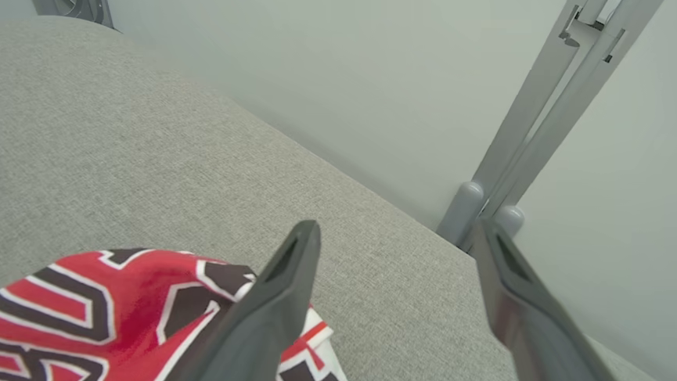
So how far away from us is the point at (156,217) in this picture? I need it in inches.

10.6

Depth of the point at (377,23) from the viewer? I need it in inches.

21.3

I need the actual distance from the point at (135,243) to the point at (156,217), not the on-screen one. I need it in inches.

0.9

Depth to the point at (157,77), please. I need it in inches.

15.9

Is it the point at (135,243) or the point at (631,110) that's closer to the camera?

point at (135,243)

